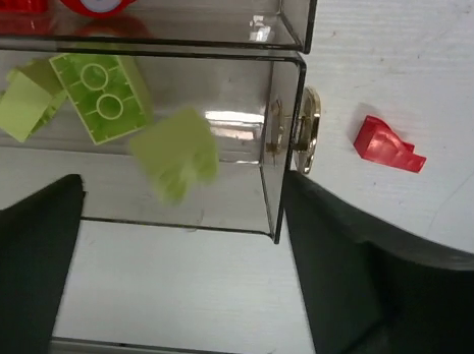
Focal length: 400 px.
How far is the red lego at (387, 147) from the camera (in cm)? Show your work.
Actual size ≈ 3.6 cm
Opposite edges: (359, 133), (423, 165)
Size in the image = sqrt((423 - 359)^2 + (165 - 133)^2) = 72 px
Distance from the camera = focal length * actual size / size in the image = 400 * 3.6 / 72 = 20.0 cm
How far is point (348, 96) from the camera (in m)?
0.209
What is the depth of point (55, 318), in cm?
11.9
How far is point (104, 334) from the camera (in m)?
0.299
